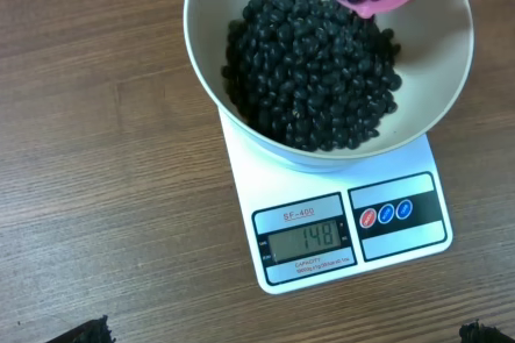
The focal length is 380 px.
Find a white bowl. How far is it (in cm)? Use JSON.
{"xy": [430, 23], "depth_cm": 25.2}
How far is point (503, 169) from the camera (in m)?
0.32
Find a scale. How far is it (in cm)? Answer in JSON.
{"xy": [343, 222], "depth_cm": 28.0}
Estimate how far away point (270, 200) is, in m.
0.28
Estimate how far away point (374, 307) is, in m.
0.29
